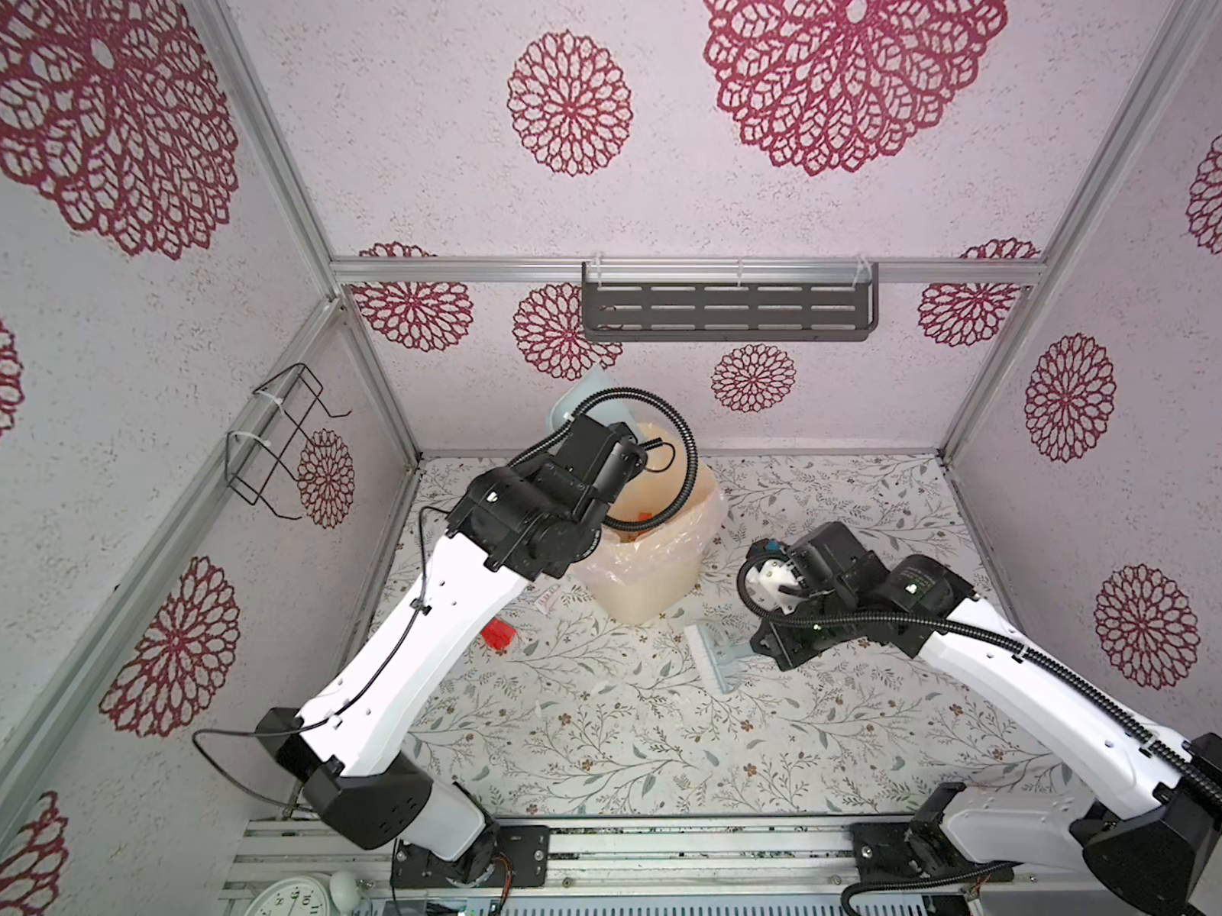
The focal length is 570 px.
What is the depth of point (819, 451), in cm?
125.5
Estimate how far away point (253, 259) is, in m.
0.776
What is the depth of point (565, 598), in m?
1.011
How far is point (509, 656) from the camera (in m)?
0.943
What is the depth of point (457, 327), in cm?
103.6
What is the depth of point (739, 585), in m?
0.609
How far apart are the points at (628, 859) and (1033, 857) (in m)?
0.479
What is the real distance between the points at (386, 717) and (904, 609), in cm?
42.1
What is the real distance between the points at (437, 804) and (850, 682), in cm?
64.1
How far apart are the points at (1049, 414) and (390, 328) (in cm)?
118.0
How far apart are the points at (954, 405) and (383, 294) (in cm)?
113.4
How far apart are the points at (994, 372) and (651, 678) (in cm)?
87.1
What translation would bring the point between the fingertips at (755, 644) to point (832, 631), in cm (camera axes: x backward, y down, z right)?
14.0, -4.7, 5.7
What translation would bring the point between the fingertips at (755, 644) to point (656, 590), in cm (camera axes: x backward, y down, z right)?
-6.7, -6.1, -13.0
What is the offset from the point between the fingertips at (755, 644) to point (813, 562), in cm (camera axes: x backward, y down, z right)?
15.9, -12.2, 3.1
